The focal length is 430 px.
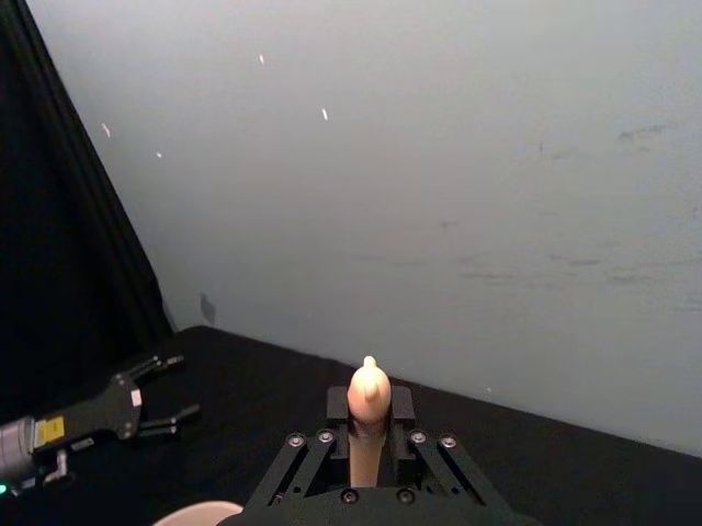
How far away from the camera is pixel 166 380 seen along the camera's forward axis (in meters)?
0.76

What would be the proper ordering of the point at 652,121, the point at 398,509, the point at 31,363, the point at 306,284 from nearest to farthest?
1. the point at 398,509
2. the point at 652,121
3. the point at 306,284
4. the point at 31,363

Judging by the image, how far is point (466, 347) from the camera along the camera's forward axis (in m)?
0.50

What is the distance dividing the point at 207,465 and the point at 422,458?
18.63 inches

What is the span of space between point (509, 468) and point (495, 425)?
0.192 ft

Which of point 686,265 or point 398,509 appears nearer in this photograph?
point 398,509

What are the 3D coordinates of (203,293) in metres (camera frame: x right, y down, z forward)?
(-0.301, 0.062, 0.896)

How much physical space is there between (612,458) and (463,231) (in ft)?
0.82

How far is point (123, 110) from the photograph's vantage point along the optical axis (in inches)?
31.45

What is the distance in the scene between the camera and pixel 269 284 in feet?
2.36

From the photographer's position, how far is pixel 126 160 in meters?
0.88

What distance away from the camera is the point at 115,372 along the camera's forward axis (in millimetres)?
834

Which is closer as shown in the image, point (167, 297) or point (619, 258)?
point (619, 258)

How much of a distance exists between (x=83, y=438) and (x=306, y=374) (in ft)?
1.02

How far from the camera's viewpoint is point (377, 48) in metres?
0.42

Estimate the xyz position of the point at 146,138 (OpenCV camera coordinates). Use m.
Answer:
(-0.370, -0.229, 0.785)

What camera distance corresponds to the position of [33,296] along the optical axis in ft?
2.93

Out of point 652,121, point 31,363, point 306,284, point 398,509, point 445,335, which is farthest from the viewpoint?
point 31,363

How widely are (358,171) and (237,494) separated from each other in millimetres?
381

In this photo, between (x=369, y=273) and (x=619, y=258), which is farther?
(x=369, y=273)

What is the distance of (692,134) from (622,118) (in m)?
0.04

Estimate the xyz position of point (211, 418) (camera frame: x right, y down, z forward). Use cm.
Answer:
(-19.6, 22.1, 61.4)

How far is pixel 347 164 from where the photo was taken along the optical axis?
508mm
